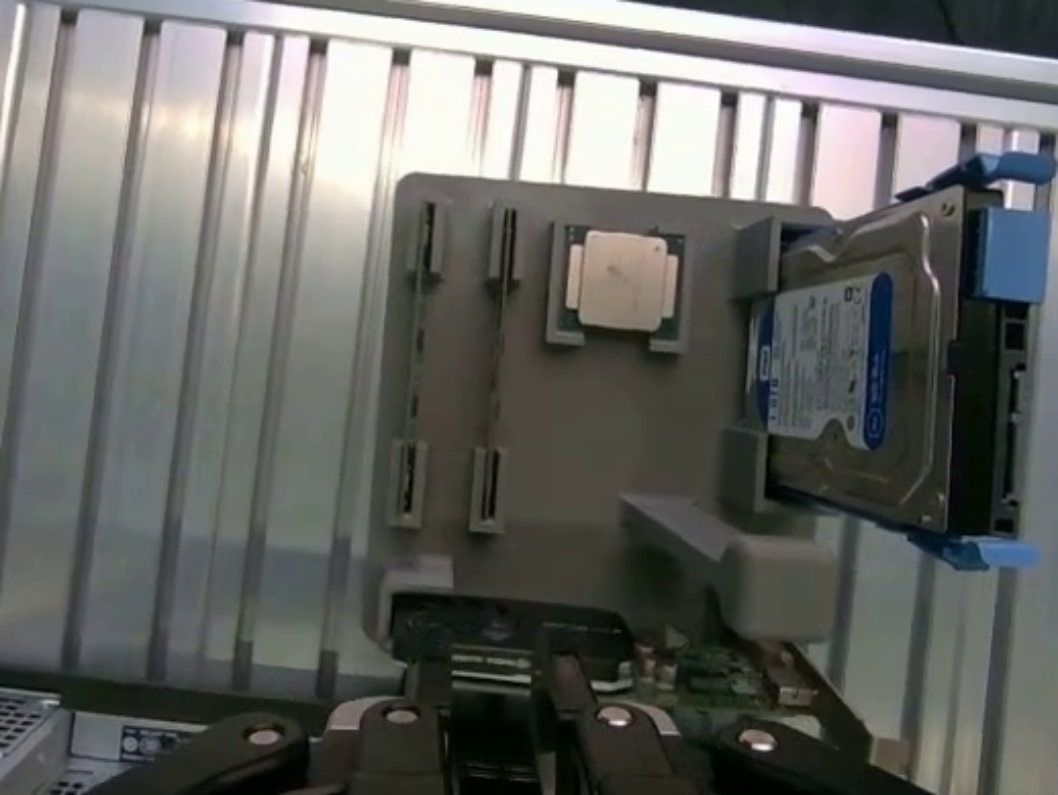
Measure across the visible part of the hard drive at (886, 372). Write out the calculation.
Physical span ≈ 10.2 cm
Edges: (878, 520), (896, 205)
Span in pixels = √((896 − 878)² + (520 − 205)²) = 316 px
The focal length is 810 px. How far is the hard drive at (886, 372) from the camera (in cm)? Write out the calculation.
Distance from the camera = focal length × physical span / span in pixels = 810 × 10.2 / 316 = 26.1 cm
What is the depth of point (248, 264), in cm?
37.9
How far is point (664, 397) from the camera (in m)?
0.371
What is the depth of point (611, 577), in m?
0.368
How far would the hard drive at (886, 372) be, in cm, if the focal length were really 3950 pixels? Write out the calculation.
Distance from the camera = focal length × physical span / span in pixels = 3950 × 10.2 / 316 = 127.5 cm
